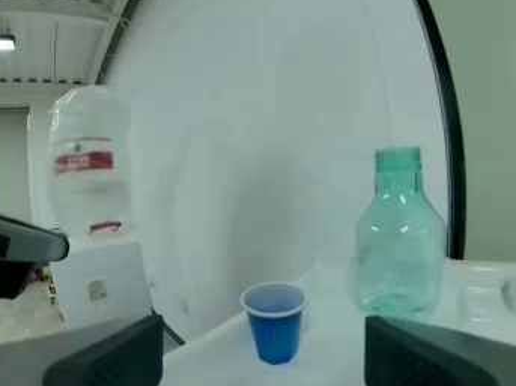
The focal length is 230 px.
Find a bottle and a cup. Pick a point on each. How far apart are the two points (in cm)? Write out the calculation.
Bottle: pixel (399, 238), depth ≈ 26.2 cm
Cup: pixel (276, 320), depth ≈ 21.0 cm
Offset across the image ≈ 18.0 cm
Depth offset = 26.2 - 21.0 = 5.2 cm
Total distance = √(offset across the image² + depth offset²) = √(18.0² + 5.2²) = 18.7 cm
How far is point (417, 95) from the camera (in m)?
0.327
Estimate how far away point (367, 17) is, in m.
0.359
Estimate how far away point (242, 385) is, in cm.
19.4
